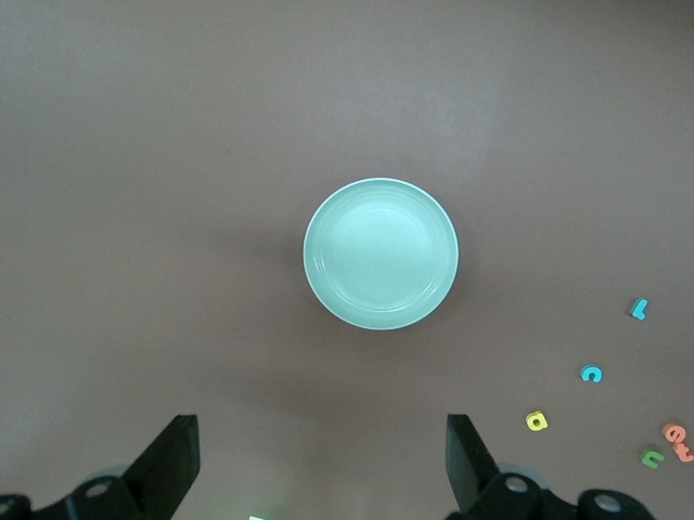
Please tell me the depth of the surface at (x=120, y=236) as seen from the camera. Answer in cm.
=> Approximately 58.6 cm.
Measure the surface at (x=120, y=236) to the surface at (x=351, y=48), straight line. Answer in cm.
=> Approximately 40.2 cm.
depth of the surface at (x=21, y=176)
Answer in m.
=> Approximately 0.581 m.
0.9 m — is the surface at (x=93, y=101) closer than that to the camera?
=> Yes.
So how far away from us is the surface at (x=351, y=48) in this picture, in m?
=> Approximately 0.510 m.
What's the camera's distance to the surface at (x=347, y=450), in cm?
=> Approximately 62.5 cm.
